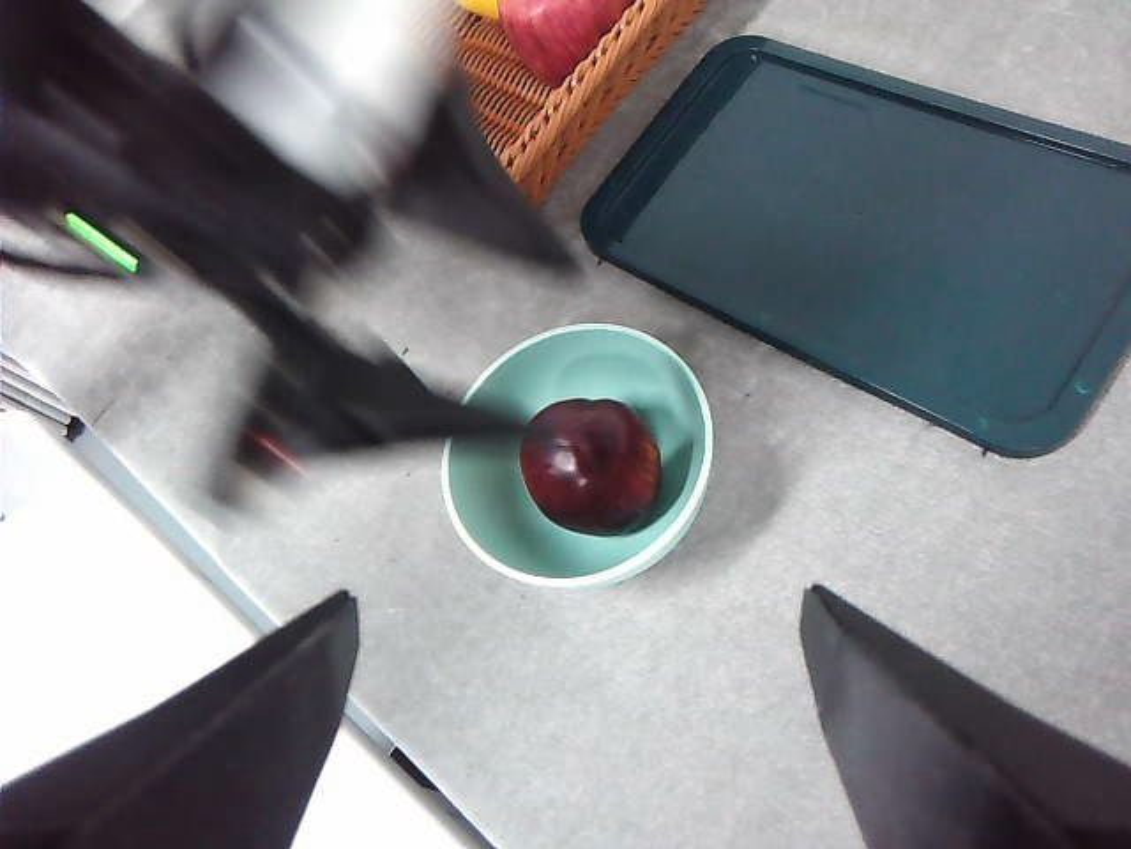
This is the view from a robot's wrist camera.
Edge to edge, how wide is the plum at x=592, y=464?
6.2cm
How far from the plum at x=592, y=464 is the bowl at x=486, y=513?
6.5cm
